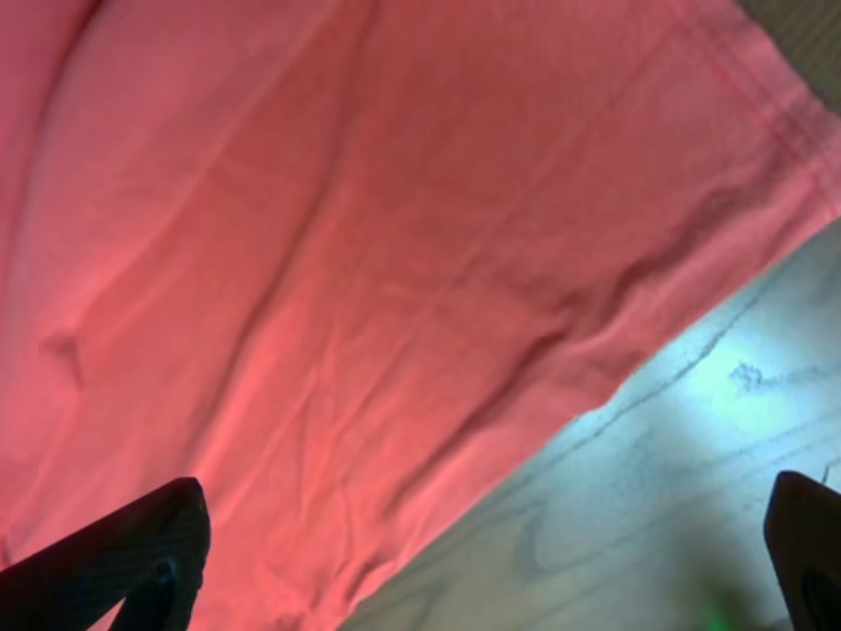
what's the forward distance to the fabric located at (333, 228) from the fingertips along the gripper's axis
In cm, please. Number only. 17.3
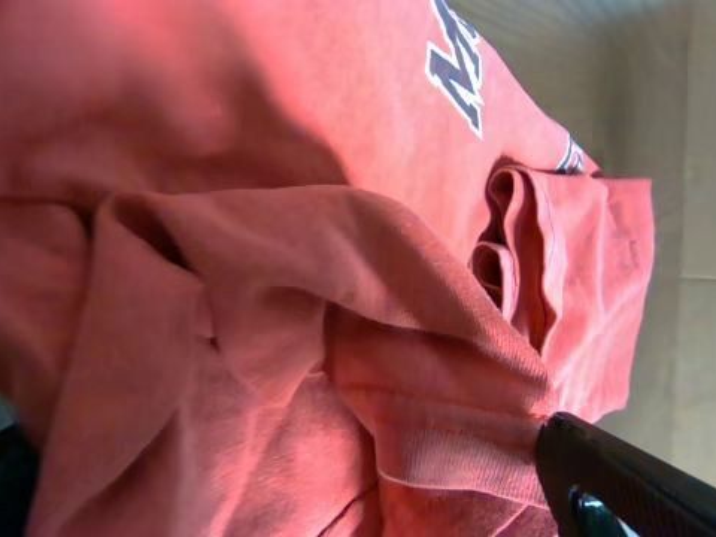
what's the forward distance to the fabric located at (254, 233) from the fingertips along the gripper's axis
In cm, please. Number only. 2.1
